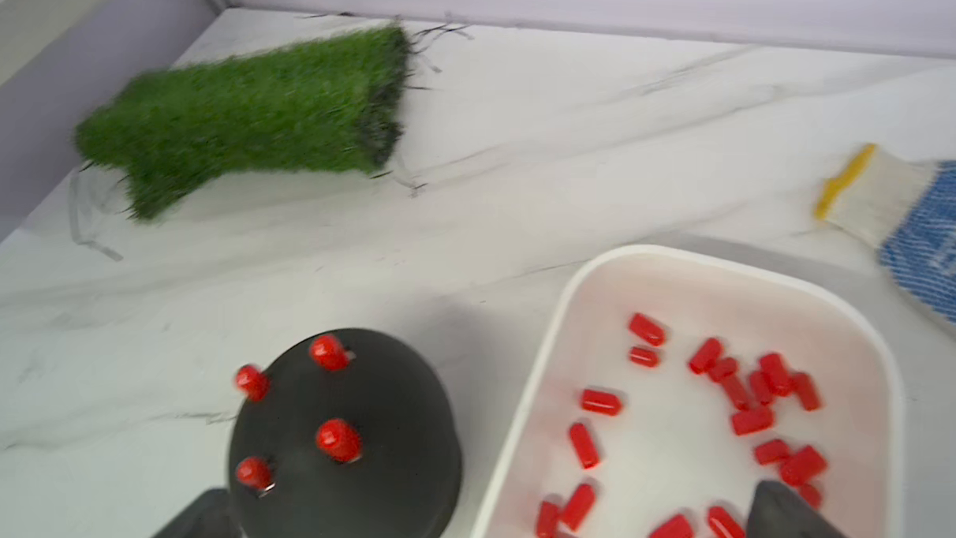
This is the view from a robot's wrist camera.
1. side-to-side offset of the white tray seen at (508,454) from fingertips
9 mm to the right
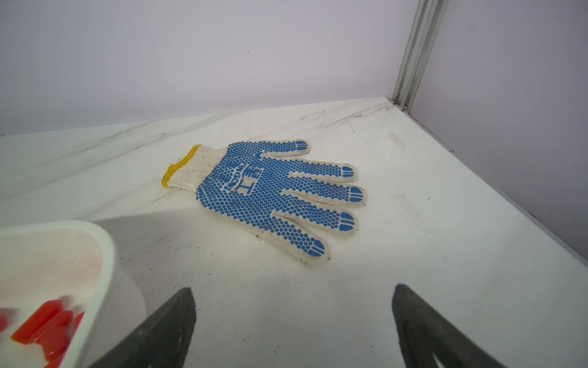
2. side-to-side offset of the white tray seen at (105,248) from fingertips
100 mm to the left
